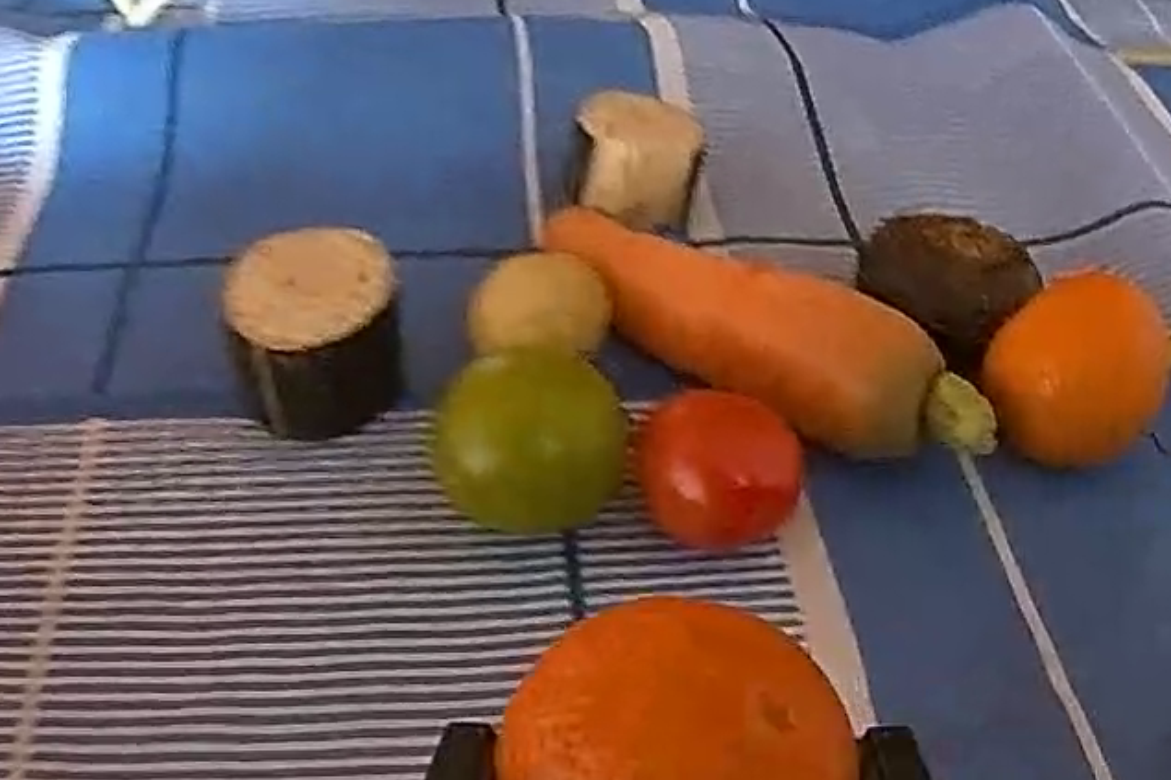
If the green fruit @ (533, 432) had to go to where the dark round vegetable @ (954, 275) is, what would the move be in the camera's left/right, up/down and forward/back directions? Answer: Right by 8.3 cm; up by 3.5 cm; forward by 4.7 cm.
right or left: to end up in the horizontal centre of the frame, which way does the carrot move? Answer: Left.
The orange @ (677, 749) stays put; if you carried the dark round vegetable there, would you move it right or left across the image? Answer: Left.
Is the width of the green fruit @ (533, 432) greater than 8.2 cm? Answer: No.
